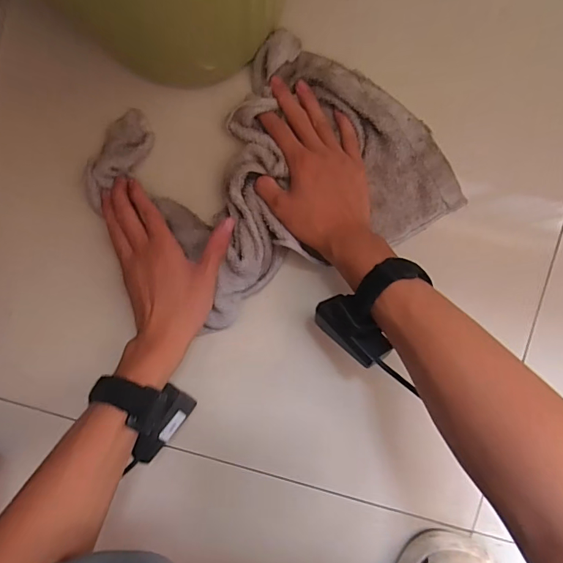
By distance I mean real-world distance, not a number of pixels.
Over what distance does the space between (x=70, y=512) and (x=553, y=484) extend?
0.964 ft

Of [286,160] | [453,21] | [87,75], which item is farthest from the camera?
[453,21]

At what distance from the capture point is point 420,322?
29.9cm

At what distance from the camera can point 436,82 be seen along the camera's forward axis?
1.950 feet

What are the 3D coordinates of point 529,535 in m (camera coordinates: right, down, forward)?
(0.125, 0.128, 0.219)

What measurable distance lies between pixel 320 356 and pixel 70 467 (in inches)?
9.65

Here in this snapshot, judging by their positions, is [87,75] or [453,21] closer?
[87,75]

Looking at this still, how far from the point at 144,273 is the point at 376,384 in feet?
0.838

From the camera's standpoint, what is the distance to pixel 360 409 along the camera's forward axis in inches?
17.53

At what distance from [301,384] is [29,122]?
1.295 ft

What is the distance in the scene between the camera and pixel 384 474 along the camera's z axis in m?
0.450

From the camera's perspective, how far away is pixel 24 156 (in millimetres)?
444

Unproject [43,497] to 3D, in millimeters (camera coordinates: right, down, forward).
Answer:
(-162, 147, 289)

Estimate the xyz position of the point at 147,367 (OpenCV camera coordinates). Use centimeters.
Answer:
(-11.2, 7.2, 35.8)

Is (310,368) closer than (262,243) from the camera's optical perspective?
No

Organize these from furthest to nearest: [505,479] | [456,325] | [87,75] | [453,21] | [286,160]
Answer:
1. [453,21]
2. [87,75]
3. [286,160]
4. [456,325]
5. [505,479]

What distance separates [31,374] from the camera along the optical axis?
0.447m

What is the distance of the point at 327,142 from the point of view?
0.406 m

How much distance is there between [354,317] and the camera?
0.356m

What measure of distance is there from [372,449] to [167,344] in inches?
9.41

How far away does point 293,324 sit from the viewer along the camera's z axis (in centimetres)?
44.4

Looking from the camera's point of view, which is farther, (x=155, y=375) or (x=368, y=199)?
(x=368, y=199)

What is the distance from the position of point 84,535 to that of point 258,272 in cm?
24.6
